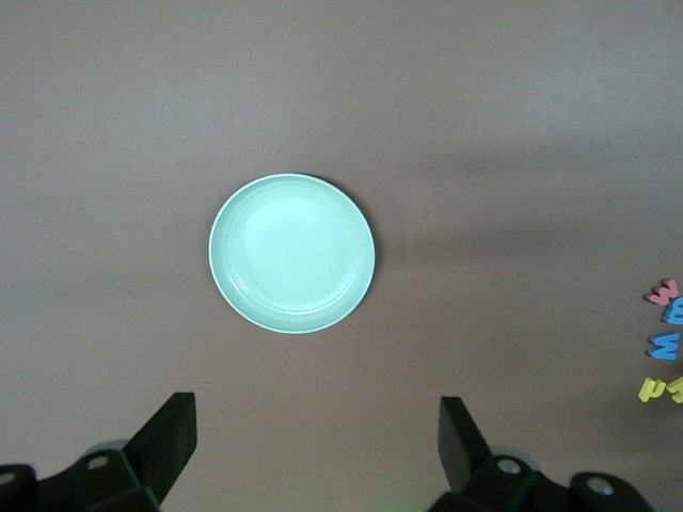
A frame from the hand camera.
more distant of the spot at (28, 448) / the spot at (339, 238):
The spot at (28, 448)
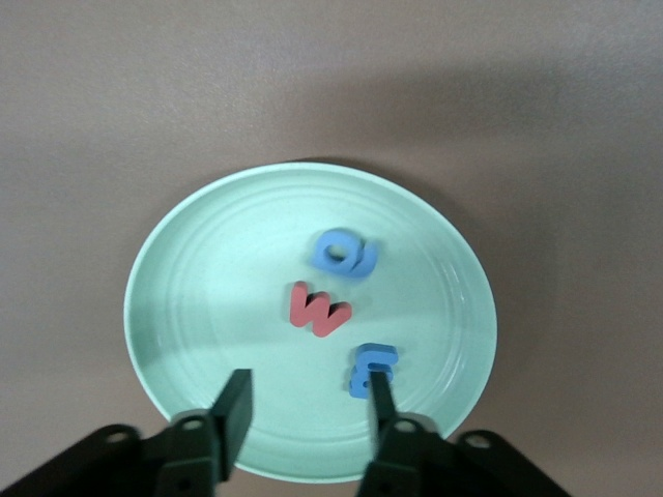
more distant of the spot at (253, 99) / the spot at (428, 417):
The spot at (428, 417)
